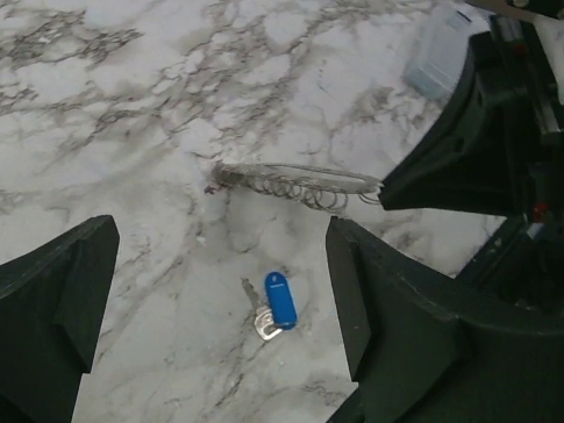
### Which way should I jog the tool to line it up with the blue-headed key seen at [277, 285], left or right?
right

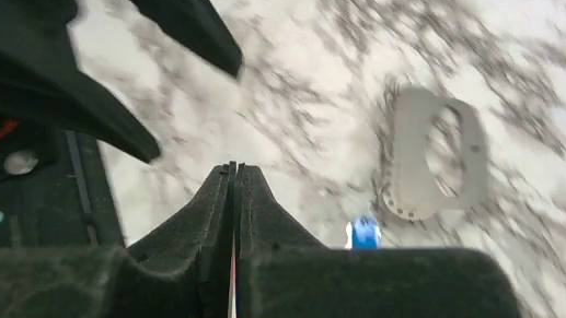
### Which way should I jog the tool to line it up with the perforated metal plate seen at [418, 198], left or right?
right

